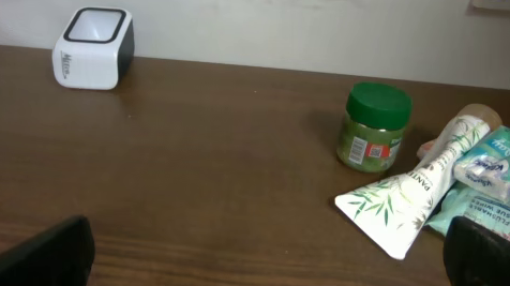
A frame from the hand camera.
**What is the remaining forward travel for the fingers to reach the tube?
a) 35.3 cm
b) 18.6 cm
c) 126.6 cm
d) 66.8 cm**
b

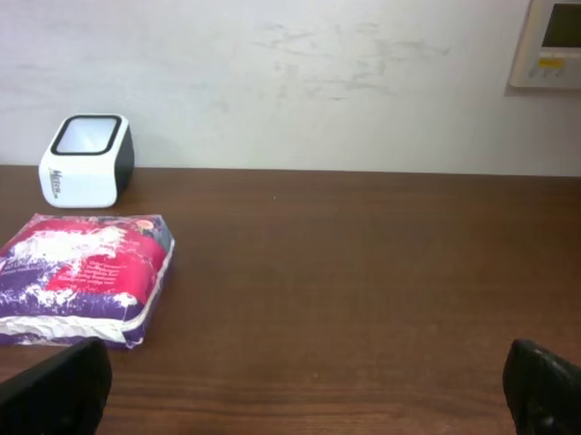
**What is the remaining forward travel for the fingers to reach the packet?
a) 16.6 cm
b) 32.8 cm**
a

